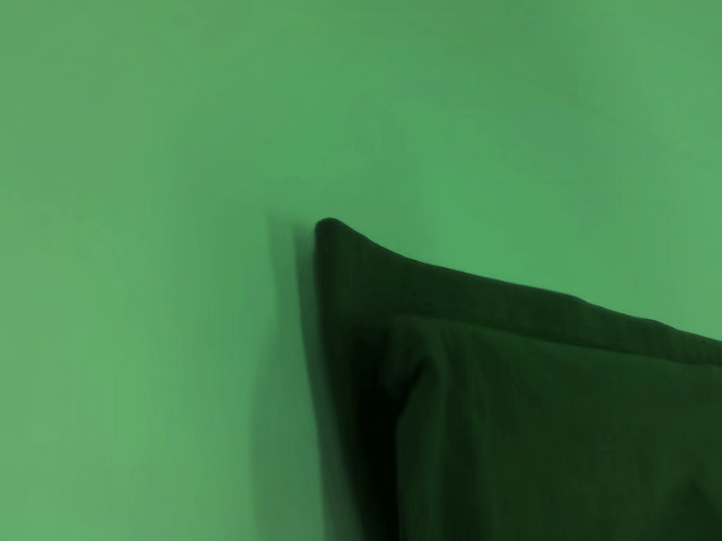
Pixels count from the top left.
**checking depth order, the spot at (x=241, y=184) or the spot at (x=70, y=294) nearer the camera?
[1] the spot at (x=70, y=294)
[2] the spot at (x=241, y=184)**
1

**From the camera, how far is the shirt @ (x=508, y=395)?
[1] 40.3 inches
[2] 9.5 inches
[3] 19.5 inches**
2

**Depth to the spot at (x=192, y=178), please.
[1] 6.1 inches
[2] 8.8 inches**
2

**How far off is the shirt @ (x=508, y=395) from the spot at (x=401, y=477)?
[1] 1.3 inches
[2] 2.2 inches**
2

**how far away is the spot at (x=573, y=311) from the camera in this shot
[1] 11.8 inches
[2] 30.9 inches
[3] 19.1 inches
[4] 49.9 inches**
1

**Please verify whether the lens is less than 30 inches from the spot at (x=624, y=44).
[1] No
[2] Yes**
2

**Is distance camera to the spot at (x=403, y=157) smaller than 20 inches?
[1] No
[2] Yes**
2

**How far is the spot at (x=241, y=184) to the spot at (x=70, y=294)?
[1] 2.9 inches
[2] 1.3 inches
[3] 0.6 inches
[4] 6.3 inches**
1

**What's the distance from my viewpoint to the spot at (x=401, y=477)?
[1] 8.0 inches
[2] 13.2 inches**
1

